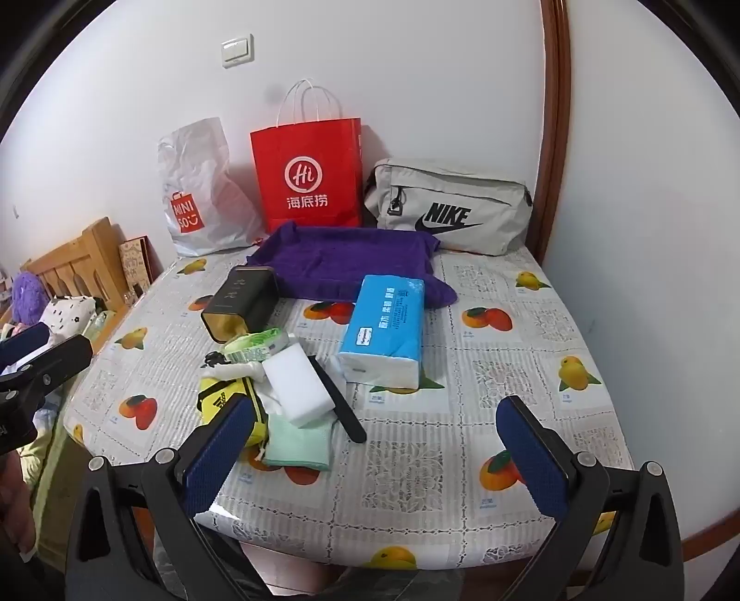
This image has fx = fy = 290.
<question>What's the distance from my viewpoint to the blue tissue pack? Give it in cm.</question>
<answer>31.2</answer>
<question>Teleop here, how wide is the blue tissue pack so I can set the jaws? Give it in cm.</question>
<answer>8.7</answer>
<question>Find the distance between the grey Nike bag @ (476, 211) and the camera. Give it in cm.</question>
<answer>54.1</answer>
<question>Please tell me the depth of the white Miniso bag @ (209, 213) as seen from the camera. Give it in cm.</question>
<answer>52.2</answer>
